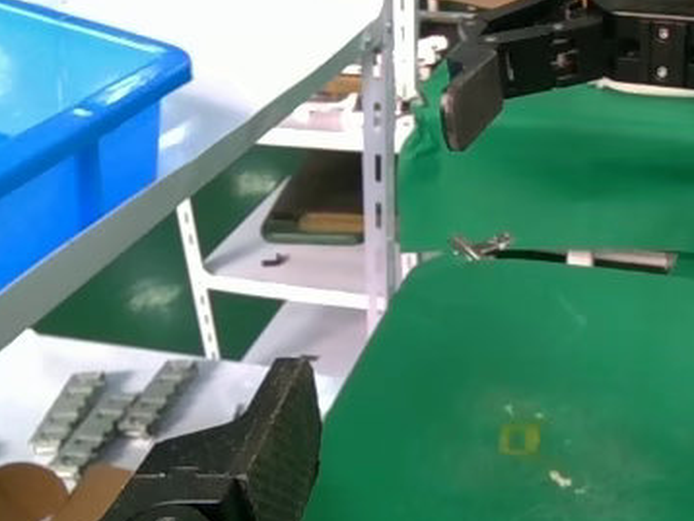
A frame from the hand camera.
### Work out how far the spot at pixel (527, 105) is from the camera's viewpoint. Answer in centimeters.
Looks like 140.1 cm.

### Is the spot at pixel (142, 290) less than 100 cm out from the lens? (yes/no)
No.

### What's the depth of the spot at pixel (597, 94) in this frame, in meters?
Approximately 1.412 m.

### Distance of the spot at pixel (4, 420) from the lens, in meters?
0.936 m from the camera.

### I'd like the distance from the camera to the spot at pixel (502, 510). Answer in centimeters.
It's about 60.1 cm away.

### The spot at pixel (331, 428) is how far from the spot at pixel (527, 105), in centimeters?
Best guess: 86.5 cm.

